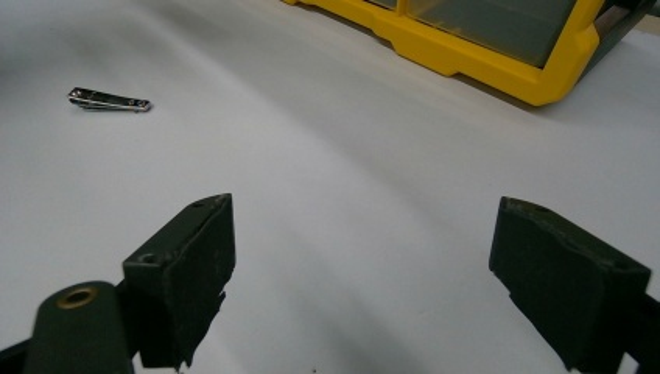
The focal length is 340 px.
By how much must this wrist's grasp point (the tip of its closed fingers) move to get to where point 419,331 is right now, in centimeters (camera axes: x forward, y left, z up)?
(3.0, -2.9, -5.2)

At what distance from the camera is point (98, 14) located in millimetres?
355

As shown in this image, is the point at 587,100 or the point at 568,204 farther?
the point at 587,100

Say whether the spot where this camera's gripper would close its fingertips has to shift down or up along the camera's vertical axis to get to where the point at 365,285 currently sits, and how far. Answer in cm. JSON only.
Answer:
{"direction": "down", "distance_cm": 3.7}

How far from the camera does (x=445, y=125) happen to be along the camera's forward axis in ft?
0.72

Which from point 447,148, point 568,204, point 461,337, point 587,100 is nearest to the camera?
point 461,337

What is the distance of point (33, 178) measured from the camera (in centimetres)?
21.3

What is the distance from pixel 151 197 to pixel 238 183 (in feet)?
0.17

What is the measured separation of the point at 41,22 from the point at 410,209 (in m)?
0.42

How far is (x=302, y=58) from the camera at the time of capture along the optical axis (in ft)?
0.91

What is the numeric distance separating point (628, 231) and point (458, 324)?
0.10m

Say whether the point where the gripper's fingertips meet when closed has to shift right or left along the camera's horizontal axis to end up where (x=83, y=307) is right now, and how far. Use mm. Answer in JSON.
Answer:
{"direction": "left", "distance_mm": 51}

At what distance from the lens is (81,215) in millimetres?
192

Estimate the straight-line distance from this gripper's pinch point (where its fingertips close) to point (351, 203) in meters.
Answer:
0.07

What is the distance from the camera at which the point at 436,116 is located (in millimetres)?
225

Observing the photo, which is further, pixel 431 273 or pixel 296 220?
pixel 296 220

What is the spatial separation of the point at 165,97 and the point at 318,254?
0.18m

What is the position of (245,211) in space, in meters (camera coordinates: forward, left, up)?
(0.186, 0.046, -0.013)

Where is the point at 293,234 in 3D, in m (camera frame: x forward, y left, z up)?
(0.175, 0.018, -0.024)

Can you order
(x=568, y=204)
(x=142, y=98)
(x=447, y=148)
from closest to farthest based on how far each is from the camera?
(x=568, y=204) < (x=447, y=148) < (x=142, y=98)

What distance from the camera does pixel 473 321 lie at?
0.14 m

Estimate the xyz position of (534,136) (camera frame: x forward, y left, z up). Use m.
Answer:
(0.209, -0.128, 0.032)

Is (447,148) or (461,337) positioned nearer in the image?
(461,337)

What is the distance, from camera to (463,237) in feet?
0.55

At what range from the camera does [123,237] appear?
0.18 metres

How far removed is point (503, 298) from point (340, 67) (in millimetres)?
198

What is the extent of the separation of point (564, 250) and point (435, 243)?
0.10 m
